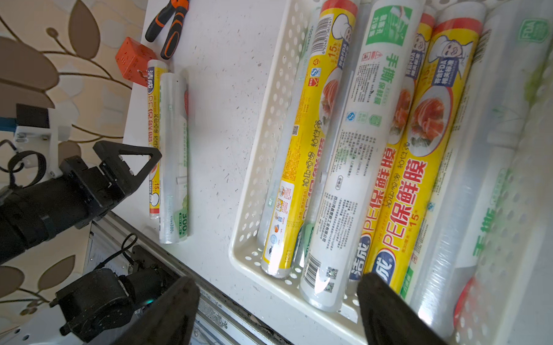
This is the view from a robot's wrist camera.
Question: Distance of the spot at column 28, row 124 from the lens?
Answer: Roughly 8.9 in.

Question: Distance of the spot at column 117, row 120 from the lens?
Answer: Roughly 22.8 in.

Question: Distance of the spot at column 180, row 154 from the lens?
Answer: Roughly 15.2 in.

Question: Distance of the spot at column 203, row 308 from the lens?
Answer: Roughly 15.3 in.

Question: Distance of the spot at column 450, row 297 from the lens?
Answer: Roughly 7.9 in.

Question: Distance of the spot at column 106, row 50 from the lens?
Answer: Roughly 20.7 in.

